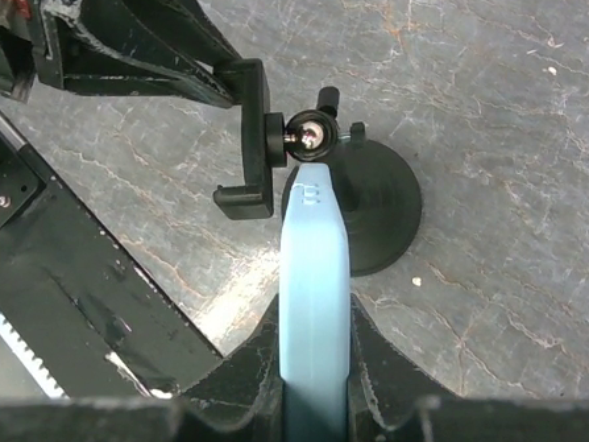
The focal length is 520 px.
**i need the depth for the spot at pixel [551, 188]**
38.6 cm.

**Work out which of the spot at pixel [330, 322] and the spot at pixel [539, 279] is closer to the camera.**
The spot at pixel [330, 322].

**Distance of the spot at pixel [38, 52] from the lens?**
19.0 cm.

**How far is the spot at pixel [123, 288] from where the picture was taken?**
44.6 cm.

